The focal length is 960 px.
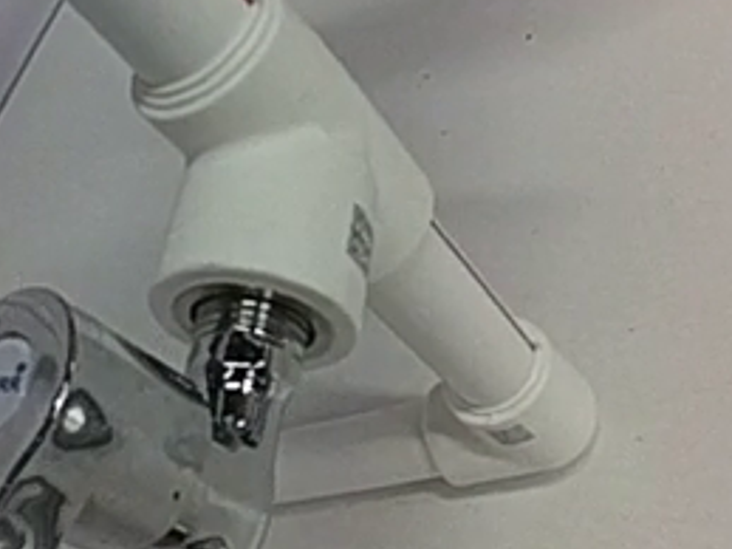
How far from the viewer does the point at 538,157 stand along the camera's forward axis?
0.359m

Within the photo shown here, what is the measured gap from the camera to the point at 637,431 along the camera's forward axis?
0.930 feet

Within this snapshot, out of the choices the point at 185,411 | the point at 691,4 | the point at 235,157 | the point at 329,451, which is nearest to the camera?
the point at 185,411

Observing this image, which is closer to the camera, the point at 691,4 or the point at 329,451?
the point at 329,451

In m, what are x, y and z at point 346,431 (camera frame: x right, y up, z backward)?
(-0.006, -0.051, -0.313)

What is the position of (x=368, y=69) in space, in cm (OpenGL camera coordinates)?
(0.2, 9.5, -44.0)

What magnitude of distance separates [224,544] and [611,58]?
28.1 centimetres

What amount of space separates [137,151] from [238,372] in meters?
0.386

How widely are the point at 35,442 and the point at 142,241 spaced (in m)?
0.368

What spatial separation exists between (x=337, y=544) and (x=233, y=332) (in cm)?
18.5

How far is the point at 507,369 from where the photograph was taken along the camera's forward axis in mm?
244

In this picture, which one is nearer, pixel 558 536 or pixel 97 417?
pixel 97 417

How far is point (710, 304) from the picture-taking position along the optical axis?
11.41 inches

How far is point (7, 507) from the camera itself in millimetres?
110

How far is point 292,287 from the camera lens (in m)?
0.153

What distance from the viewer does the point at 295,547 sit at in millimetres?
329

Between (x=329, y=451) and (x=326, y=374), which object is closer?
(x=329, y=451)

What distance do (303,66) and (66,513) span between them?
8.6 centimetres

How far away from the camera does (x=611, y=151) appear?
13.42 inches

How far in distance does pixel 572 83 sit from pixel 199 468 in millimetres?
275

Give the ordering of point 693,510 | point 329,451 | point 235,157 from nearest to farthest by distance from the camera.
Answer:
point 235,157, point 693,510, point 329,451

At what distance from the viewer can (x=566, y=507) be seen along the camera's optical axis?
0.929ft

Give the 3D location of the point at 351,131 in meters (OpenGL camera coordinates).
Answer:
(-0.003, 0.026, -0.174)
